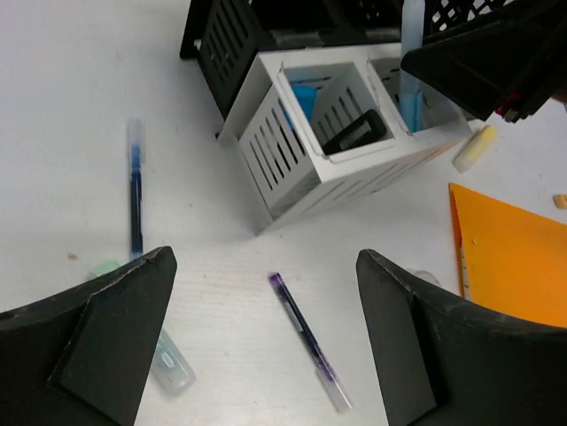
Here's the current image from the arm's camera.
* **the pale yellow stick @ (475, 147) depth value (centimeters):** 51.8
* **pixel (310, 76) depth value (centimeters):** 28.0
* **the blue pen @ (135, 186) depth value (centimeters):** 30.8
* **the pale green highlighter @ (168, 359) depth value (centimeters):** 27.0
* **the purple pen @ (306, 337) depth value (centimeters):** 32.5
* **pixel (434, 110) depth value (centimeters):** 33.7
